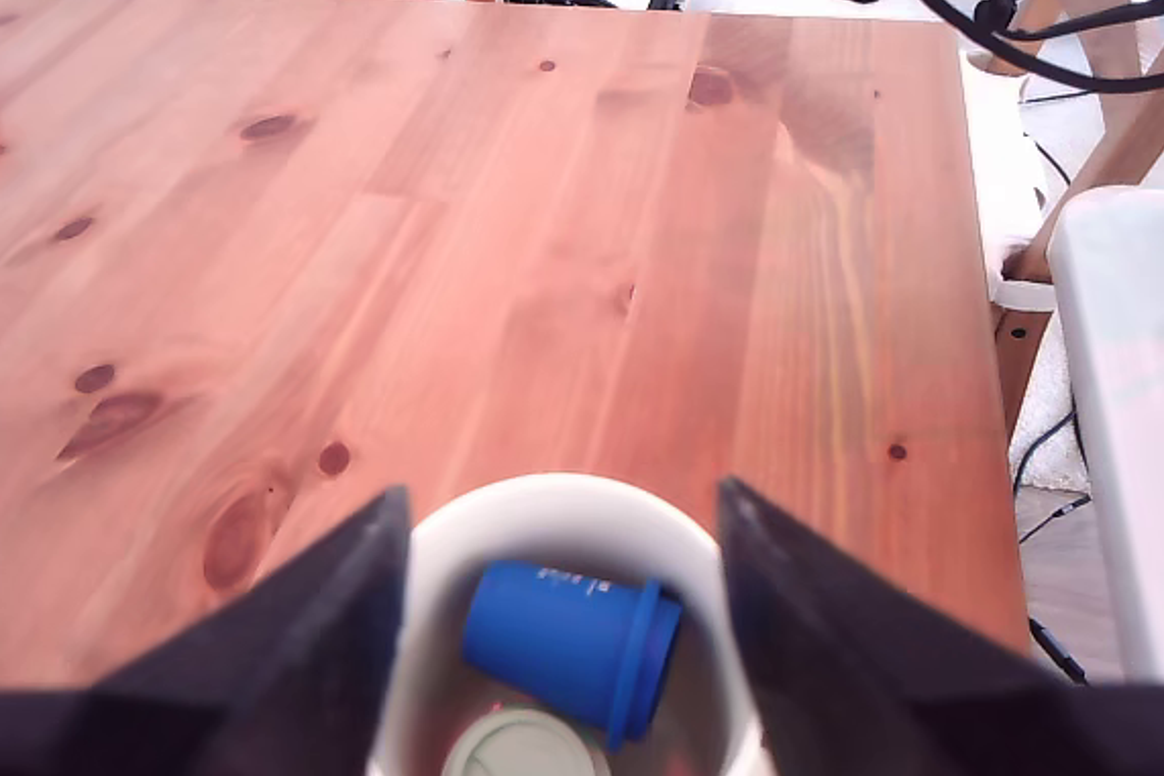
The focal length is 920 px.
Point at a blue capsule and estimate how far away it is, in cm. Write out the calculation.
Location: (567, 636)
Opposite edges: (468, 616), (666, 674)
Apparent size = √((666 − 468)² + (674 − 616)²) = 206 px
Physical size ≈ 4.4 cm
Depth = focal length × physical size ÷ apparent size = 920 × 4.4 ÷ 206 = 19.7 cm
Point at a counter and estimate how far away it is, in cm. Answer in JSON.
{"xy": [478, 218], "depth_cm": 41.2}
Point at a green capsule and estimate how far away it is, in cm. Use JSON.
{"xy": [516, 758], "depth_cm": 19.2}
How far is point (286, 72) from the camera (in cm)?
52.1
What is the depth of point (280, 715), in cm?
8.3
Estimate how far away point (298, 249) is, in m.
0.404
